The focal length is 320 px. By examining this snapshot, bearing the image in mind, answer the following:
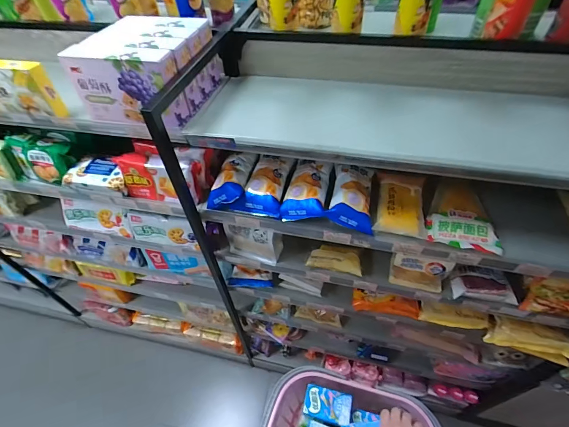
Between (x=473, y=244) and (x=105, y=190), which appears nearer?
(x=473, y=244)

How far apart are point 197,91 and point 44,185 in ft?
1.677

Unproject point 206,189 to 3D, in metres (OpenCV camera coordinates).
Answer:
(-0.189, -0.059, 0.771)

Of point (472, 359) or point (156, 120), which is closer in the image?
point (156, 120)

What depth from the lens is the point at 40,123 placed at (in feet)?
2.279

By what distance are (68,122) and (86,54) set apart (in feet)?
0.601

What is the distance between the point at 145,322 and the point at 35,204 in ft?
2.469

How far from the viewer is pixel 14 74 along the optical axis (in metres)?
0.617

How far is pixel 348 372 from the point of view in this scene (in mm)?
1396

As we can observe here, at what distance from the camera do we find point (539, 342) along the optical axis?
82.0 centimetres

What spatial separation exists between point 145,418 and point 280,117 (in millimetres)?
1845

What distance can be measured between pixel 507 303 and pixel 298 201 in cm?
56.3

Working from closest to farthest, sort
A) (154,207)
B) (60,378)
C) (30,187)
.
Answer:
(154,207)
(30,187)
(60,378)

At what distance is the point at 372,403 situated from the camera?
955 millimetres

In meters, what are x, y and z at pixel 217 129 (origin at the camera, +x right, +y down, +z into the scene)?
(-0.138, -0.173, 0.655)

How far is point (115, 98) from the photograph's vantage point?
602 mm

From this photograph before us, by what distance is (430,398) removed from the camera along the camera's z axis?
140.8 cm

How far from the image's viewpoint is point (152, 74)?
1.818 feet

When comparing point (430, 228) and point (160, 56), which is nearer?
point (160, 56)

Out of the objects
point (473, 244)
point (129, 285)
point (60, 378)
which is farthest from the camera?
point (60, 378)

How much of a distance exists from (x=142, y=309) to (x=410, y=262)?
4.123 ft

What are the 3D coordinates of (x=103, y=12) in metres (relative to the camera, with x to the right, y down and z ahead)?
(-0.478, -0.529, 0.843)

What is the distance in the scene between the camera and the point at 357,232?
0.662 metres
